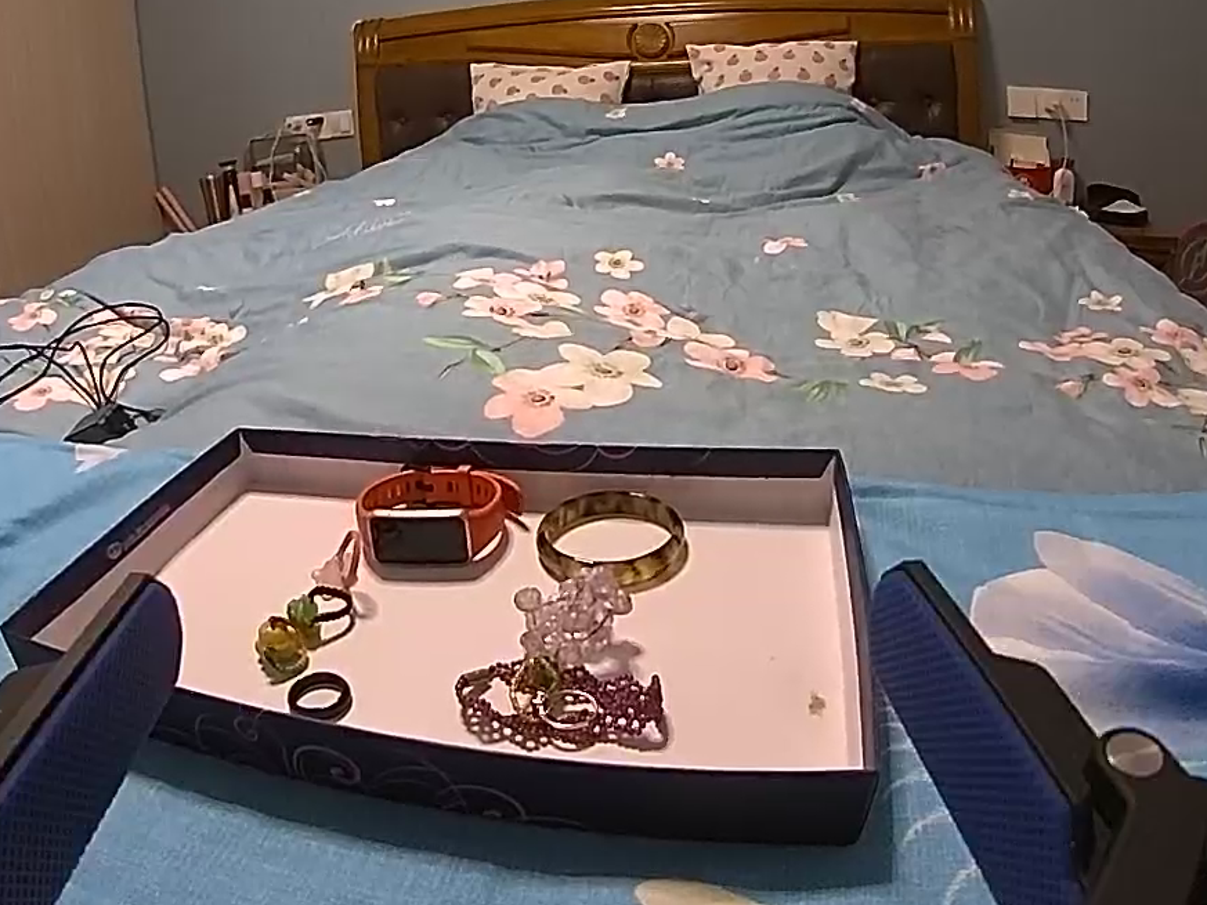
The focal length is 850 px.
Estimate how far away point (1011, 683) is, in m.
0.077
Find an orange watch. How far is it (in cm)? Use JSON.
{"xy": [419, 513], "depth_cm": 34.5}
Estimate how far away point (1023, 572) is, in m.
0.291
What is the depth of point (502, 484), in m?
0.379
